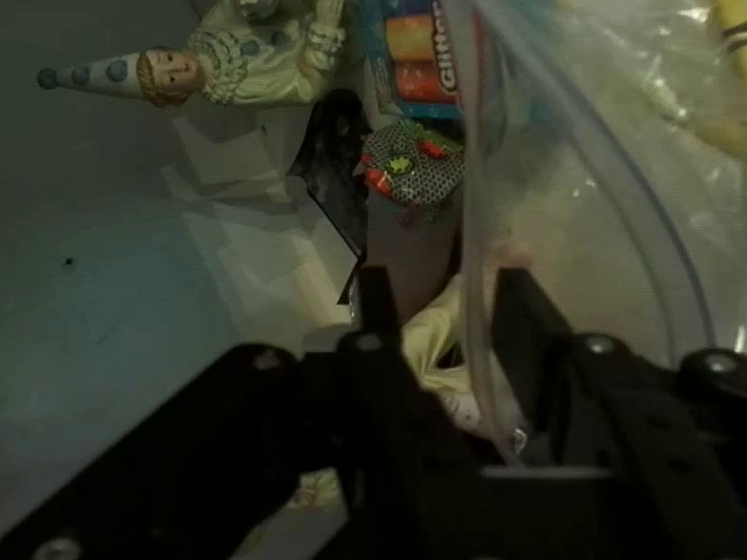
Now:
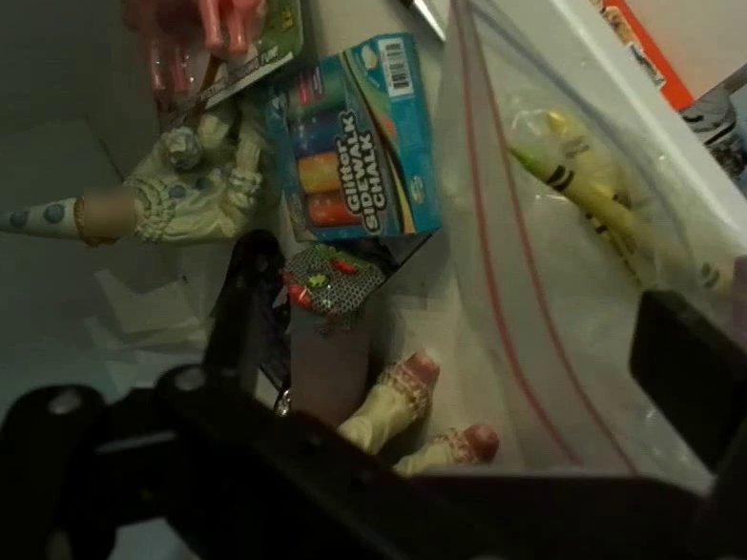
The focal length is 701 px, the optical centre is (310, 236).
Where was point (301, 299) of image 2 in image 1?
[381, 185]
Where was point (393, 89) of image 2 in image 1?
out of view
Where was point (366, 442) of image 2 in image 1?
[442, 336]
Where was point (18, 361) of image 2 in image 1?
[96, 209]
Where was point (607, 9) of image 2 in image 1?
out of view
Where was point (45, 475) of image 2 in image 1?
on the gripper
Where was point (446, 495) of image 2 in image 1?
on the gripper
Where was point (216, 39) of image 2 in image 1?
out of view
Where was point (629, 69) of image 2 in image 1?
out of view
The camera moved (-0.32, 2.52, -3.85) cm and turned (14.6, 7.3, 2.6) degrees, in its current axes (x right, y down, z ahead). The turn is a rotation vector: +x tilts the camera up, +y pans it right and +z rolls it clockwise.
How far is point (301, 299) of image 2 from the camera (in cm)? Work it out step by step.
In image 1: (381, 185)
Lens distortion: small
Without the rotation = (381, 185) rotated by (-14.6, -7.3, -2.6) degrees = (293, 364)
Shift in y = 364 − 299 = 65 px
Pixels from centre = 364 − 236 = 128 px
Depth = (focal length × move down − pixels from centre × move ahead) ÷ shift = (701 × 2.52 − 128 × (-3.85)) ÷ 65 = (1766.52 − (-492.8)) ÷ 65 = 2259.32 ÷ 65 = 34.8 cm
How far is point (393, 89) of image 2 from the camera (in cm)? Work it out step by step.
In image 1: out of view, so can't triangulate
Estimated depth ≈ 30.3 cm
